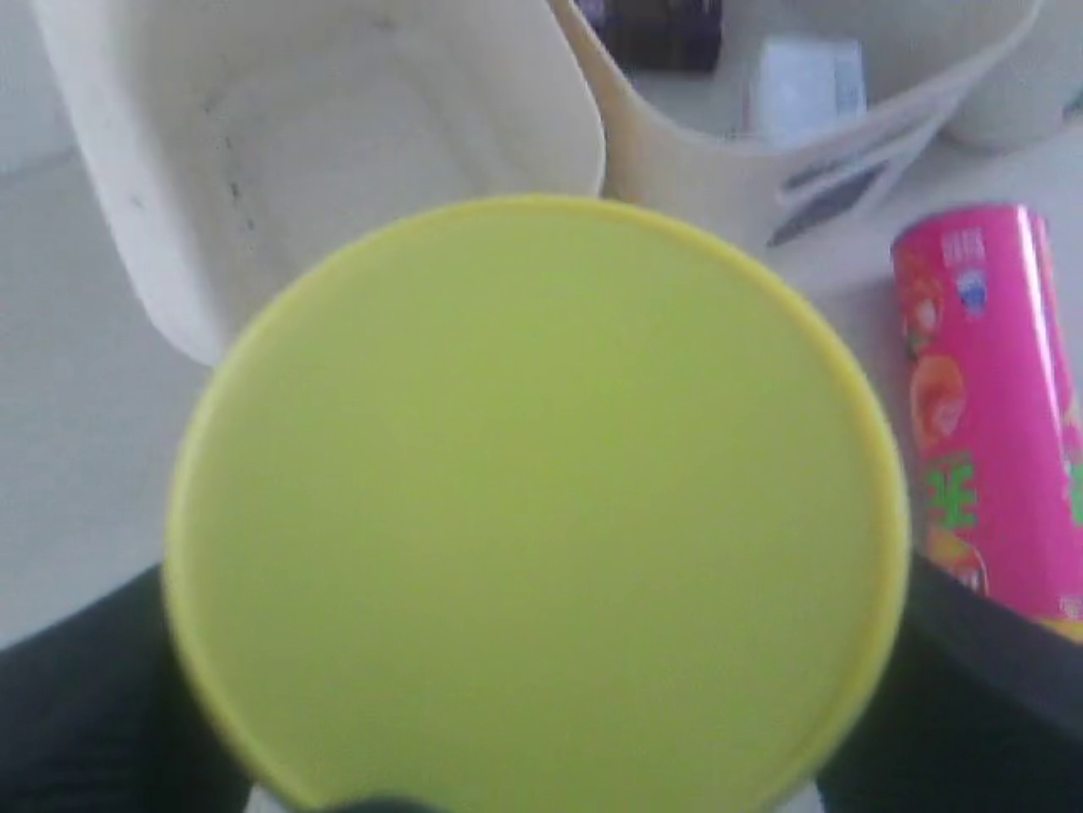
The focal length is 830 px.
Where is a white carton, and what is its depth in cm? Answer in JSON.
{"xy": [804, 83], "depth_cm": 38.6}
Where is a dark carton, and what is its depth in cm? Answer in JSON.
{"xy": [660, 31], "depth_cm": 45.4}
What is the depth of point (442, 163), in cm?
47.1
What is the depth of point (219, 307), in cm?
39.2
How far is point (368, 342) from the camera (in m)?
0.083
